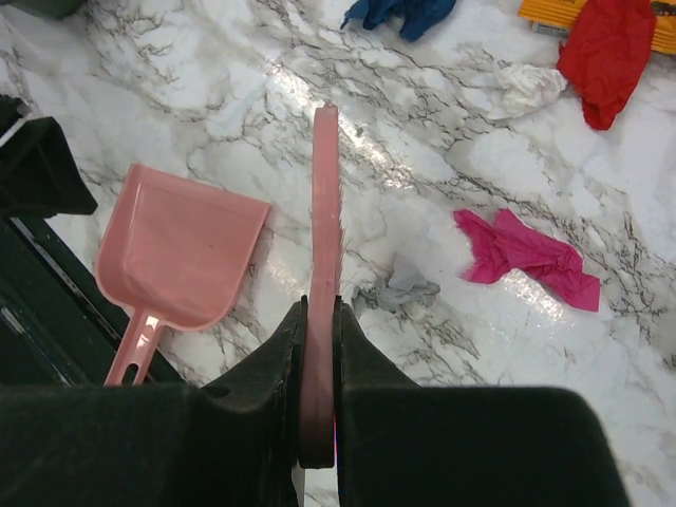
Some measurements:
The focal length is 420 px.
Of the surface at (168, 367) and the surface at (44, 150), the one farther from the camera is the surface at (168, 367).
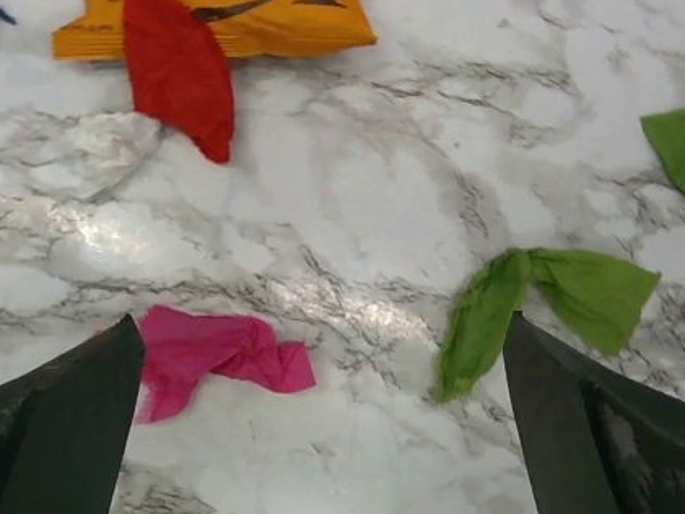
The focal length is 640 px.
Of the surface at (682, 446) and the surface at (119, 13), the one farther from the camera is the surface at (119, 13).
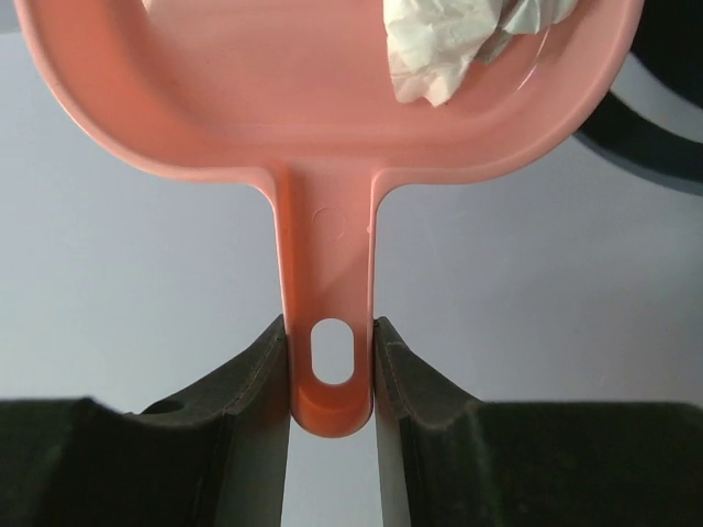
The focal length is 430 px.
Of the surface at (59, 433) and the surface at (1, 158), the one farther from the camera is the surface at (1, 158).
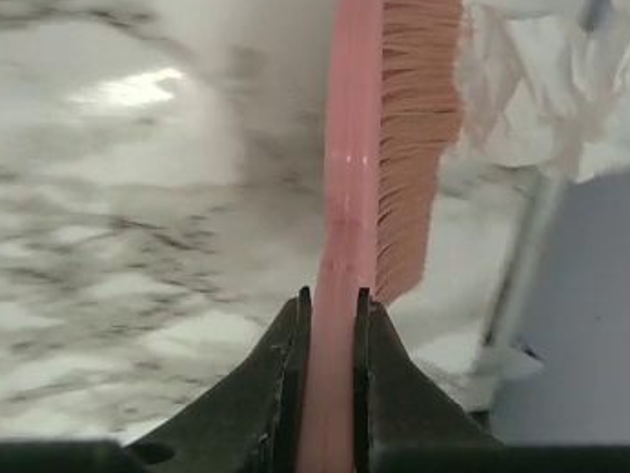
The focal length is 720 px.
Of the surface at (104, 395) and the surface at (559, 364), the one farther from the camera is the surface at (559, 364).
